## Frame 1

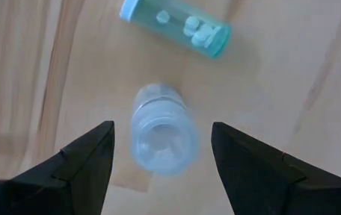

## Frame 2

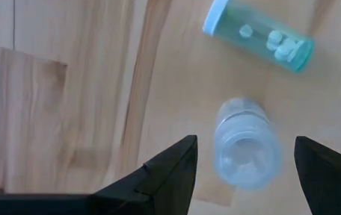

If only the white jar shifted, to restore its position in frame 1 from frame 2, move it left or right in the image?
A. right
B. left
B.
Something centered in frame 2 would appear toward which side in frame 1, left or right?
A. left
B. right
A.
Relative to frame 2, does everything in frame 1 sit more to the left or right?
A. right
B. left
B.
